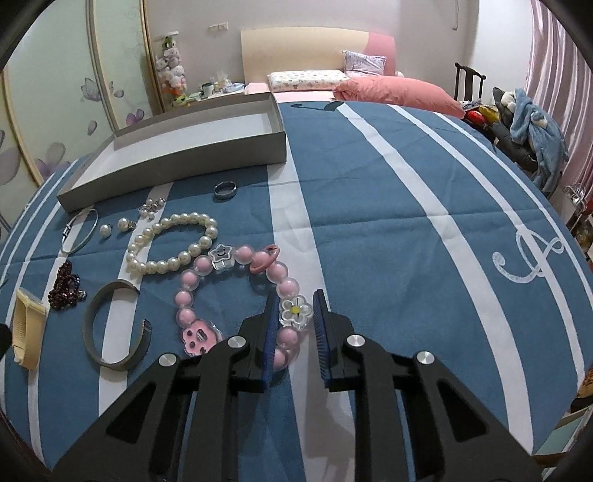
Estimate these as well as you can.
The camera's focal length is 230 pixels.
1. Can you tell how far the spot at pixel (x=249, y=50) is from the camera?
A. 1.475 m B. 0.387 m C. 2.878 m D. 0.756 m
A. 1.475 m
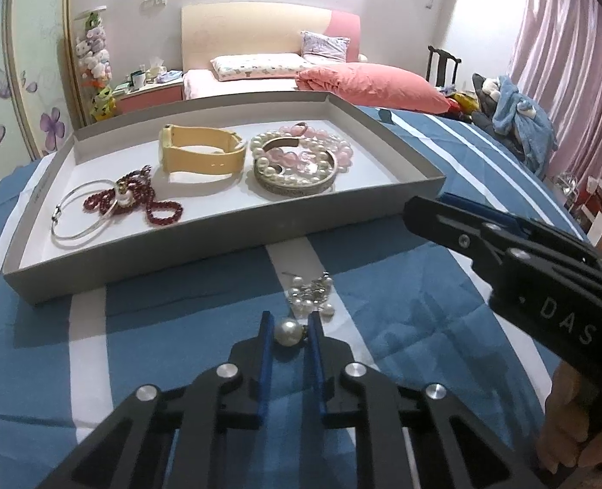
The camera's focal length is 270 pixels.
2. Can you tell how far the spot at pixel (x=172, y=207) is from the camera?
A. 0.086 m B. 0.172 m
B. 0.172 m
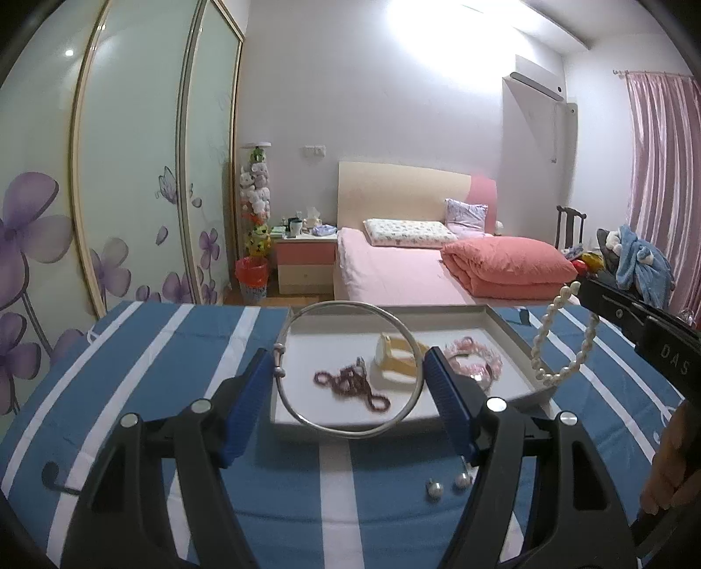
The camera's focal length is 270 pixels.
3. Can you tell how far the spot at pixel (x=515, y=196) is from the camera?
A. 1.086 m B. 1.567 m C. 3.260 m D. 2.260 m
D. 2.260 m
